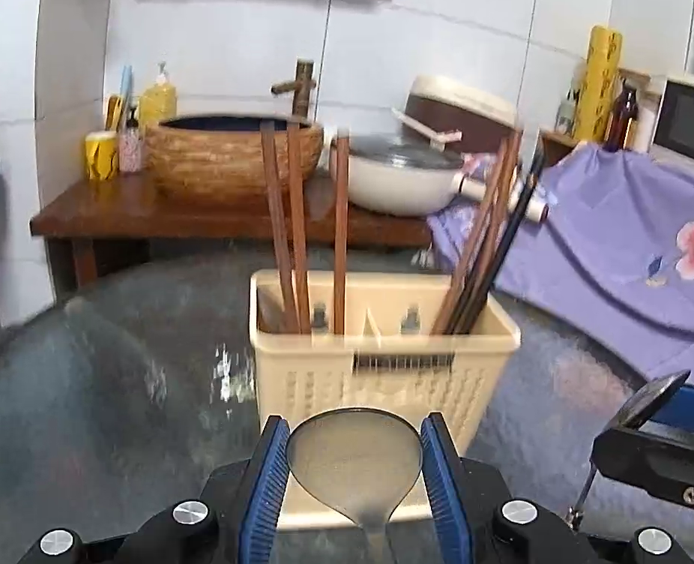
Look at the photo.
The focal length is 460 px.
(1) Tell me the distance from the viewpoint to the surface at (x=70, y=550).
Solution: 2.4 in.
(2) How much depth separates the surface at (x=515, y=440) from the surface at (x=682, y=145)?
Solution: 18.8 in.
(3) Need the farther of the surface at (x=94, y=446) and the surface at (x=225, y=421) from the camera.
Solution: The surface at (x=225, y=421).
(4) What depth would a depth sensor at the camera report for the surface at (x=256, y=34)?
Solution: 42.4 in.
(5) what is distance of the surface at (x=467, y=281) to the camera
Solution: 11.1 in.
